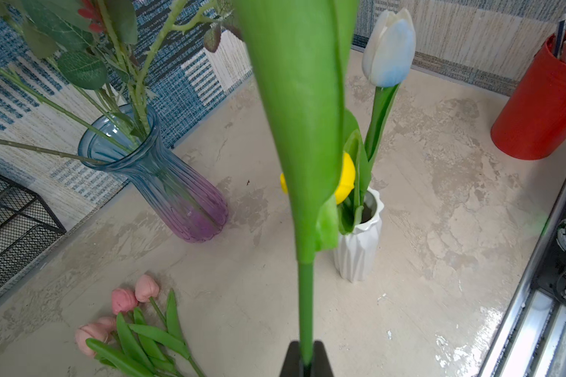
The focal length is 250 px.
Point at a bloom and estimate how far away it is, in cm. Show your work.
Pixel: (389, 52)
Edges: (368, 40), (414, 54)
Apparent size = sqrt((414 - 368)^2 + (54 - 40)^2) = 48 px
Physical size: about 3.4 cm
Depth = focal length * physical size / apparent size = 250 * 3.4 / 48 = 17.7 cm
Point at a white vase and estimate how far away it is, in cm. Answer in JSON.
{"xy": [355, 252], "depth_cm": 28.7}
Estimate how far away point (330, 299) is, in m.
0.391
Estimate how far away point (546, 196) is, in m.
0.414
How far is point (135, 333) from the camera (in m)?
0.391
